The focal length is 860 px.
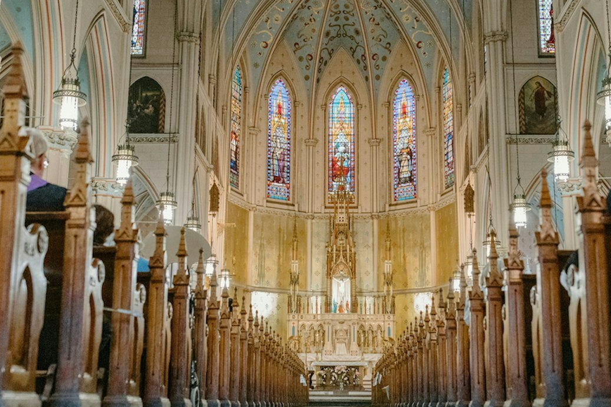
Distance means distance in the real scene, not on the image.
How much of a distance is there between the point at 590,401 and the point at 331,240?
2654 cm

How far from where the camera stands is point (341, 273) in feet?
104

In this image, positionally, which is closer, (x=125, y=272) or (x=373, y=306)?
(x=125, y=272)

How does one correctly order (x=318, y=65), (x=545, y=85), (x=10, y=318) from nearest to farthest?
(x=10, y=318) → (x=545, y=85) → (x=318, y=65)

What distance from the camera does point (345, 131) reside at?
3459 centimetres

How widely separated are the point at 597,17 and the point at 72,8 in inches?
359

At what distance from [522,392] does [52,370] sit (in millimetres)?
4646

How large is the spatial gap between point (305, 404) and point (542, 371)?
56.9 ft

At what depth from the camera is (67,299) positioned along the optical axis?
6049mm

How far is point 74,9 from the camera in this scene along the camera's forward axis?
1443 cm

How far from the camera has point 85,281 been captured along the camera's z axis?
20.3 ft

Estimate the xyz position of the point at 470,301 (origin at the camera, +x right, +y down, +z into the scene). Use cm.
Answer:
(201, 119, 1052)

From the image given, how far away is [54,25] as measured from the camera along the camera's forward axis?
45.4ft

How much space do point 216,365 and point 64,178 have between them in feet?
14.0

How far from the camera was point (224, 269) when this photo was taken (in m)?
28.2

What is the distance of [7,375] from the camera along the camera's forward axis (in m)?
4.92

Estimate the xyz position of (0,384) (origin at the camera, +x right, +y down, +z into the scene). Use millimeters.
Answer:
(-1605, 951, 4672)

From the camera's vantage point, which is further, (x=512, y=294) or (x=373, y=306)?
(x=373, y=306)

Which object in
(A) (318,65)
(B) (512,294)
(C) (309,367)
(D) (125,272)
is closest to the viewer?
(D) (125,272)

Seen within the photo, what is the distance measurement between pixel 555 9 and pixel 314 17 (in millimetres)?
16113

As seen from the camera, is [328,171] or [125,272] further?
[328,171]

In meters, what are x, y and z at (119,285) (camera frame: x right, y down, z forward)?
(-1.53, 0.67, 7.21)

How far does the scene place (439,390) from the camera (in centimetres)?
1377
